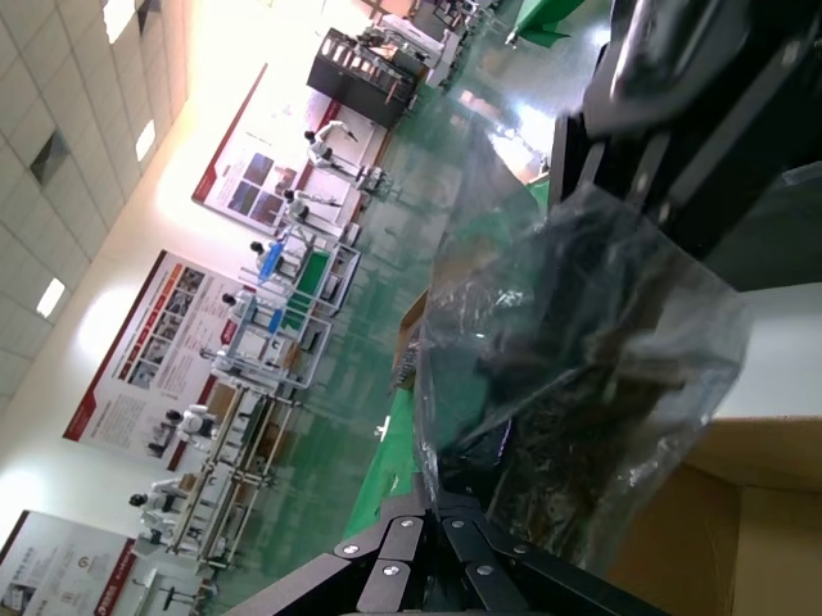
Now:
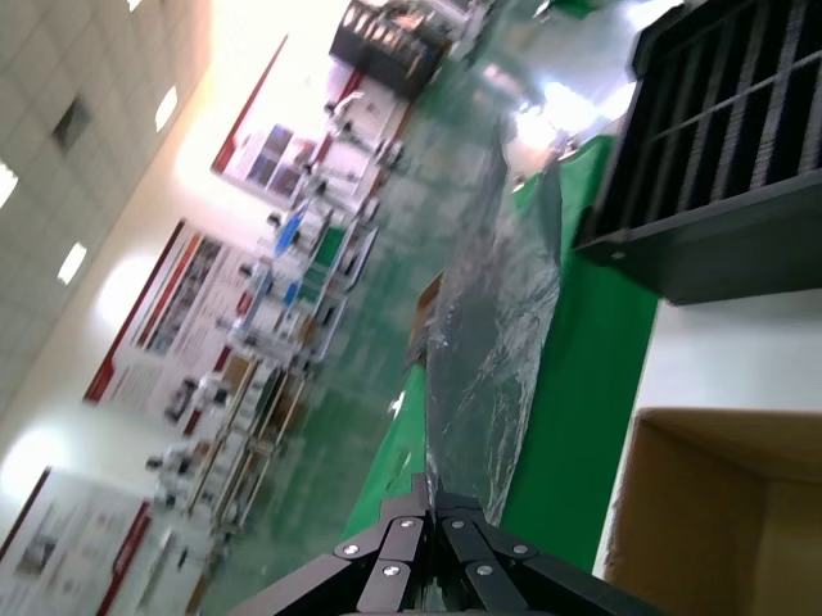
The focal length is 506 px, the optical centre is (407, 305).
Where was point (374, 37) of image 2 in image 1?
[352, 66]
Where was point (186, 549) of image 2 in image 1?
[174, 587]
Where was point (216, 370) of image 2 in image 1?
[201, 400]
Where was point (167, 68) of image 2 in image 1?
[146, 101]
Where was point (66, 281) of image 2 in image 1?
[45, 315]
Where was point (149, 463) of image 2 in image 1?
[132, 501]
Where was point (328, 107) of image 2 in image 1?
[308, 134]
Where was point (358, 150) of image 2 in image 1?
[340, 176]
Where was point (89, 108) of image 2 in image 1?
[67, 142]
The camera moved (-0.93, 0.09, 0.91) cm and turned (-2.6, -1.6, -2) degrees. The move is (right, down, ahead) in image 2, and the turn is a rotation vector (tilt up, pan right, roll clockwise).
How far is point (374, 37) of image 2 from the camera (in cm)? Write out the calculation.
In image 1: (352, 66)
Lens distortion: small
Corrected for the turn = (352, 66) rotated by (2.6, 1.6, 2) degrees = (374, 36)
Shift in y = 36 - 37 = -1 px, too small to triangulate
Depth by eye: about 701.4 cm
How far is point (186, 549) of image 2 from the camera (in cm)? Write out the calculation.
In image 1: (174, 587)
Lens distortion: small
Corrected for the turn = (174, 587) rotated by (2.6, 1.6, 2) degrees = (187, 547)
Shift in y = 547 - 549 = -2 px, too small to triangulate
Depth by eye: about 633.5 cm
